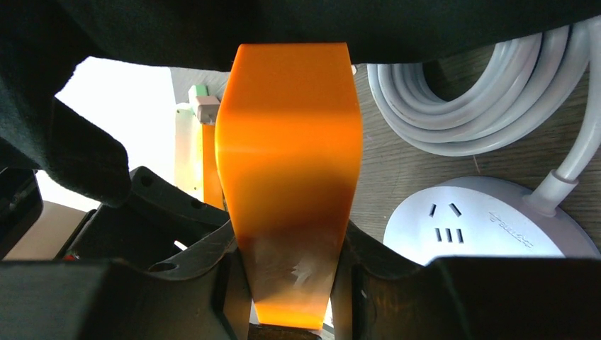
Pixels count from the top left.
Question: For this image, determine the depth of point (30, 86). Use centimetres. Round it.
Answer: 8

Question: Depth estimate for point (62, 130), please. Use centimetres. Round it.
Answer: 10

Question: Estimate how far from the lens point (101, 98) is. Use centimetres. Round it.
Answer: 78

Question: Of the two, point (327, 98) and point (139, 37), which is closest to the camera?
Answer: point (327, 98)

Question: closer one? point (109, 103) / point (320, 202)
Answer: point (320, 202)

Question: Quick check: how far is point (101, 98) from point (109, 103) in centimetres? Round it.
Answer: 2

